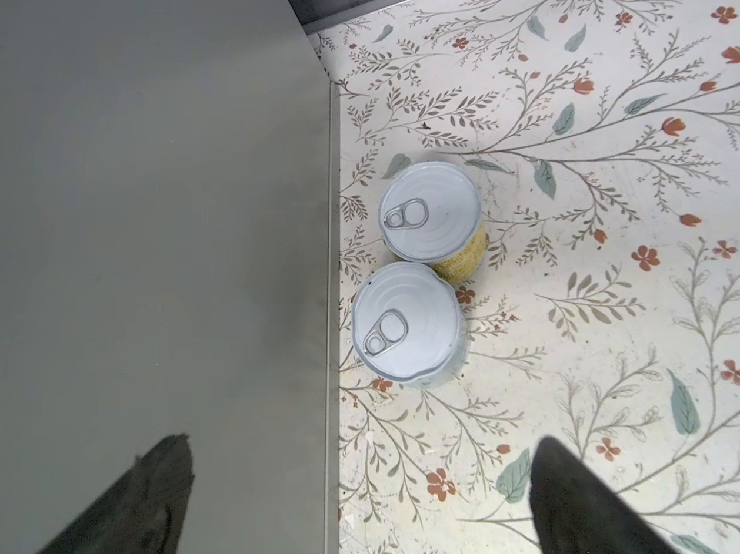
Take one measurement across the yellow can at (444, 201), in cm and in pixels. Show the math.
Physical size ~ 7.2 cm
Opposite edges: (414, 261), (461, 169)
Size in the image = sqrt((461 - 414)**2 + (261 - 169)**2) = 103 px
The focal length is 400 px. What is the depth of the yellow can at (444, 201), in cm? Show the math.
Distance = focal length * physical size / size in the image = 400 * 7.2 / 103 = 28.0 cm
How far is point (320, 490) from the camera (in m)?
0.275
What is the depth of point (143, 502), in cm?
7.4
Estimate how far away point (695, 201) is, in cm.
28.4
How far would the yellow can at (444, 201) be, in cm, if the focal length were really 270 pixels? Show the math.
Distance = focal length * physical size / size in the image = 270 * 7.2 / 103 = 18.9 cm
